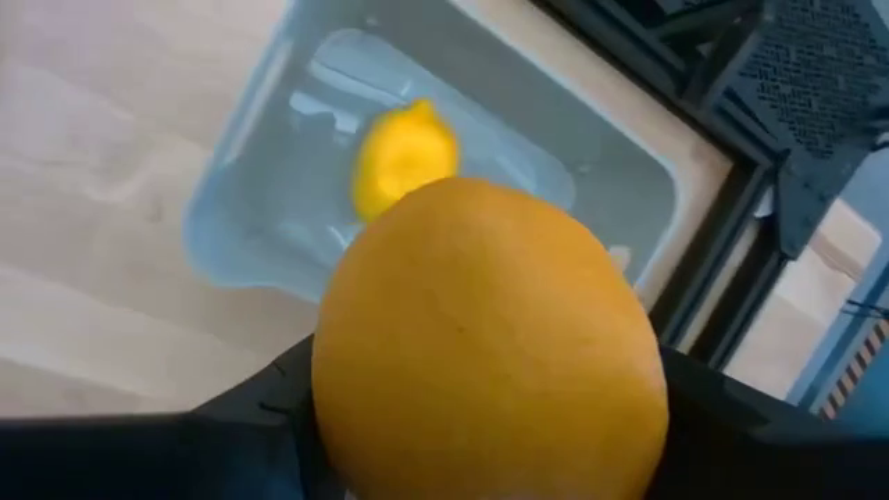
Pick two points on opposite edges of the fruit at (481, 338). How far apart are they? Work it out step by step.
Actual size ≈ 5.2 cm
Opposite edges: (317, 338), (654, 338)
Apparent size = 654 - 317 = 337 px
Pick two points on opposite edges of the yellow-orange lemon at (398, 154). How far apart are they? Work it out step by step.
Actual size ≈ 4.9 cm
Opposite edges: (353, 179), (449, 128)
Apparent size = √((449 - 353)² + (179 - 128)²) = 109 px
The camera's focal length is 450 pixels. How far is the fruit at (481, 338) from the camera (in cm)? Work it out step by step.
Depth = focal length × actual size / apparent size = 450 × 5.2 / 337 = 6.9 cm
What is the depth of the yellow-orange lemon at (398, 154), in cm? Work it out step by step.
Depth = focal length × actual size / apparent size = 450 × 4.9 / 109 = 20.2 cm
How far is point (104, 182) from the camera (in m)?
0.216
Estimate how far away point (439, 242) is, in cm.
6.8
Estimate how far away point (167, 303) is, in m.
0.236
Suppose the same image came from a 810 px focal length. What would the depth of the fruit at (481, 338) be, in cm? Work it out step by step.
Depth = focal length × actual size / apparent size = 810 × 5.2 / 337 = 12.5 cm
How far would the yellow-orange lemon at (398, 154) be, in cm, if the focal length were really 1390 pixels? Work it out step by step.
Depth = focal length × actual size / apparent size = 1390 × 4.9 / 109 = 62.5 cm
